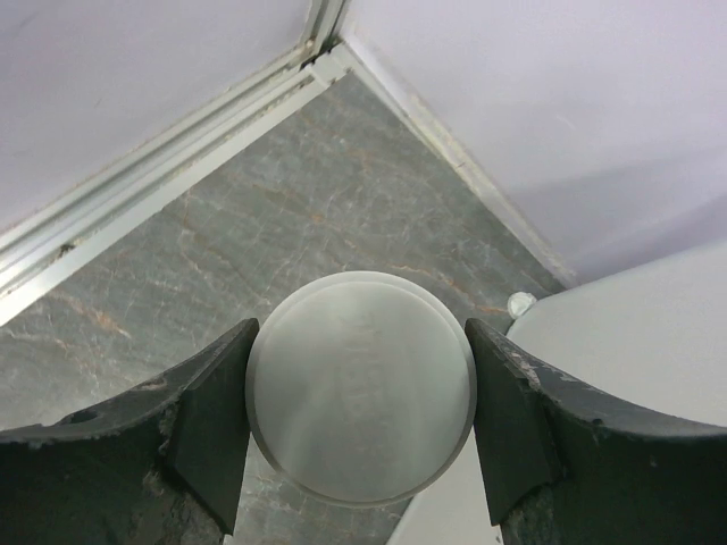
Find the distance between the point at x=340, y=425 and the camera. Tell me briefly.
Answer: 4.7 in.
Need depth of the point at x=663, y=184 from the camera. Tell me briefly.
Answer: Close to 16.0 in.
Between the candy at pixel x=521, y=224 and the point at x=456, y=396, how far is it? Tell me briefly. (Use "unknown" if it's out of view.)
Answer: unknown
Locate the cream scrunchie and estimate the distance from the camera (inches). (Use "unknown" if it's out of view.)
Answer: unknown
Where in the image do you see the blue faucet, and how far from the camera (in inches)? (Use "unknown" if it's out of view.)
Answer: unknown
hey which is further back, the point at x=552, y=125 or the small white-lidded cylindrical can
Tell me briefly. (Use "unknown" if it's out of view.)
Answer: The more distant is the point at x=552, y=125.
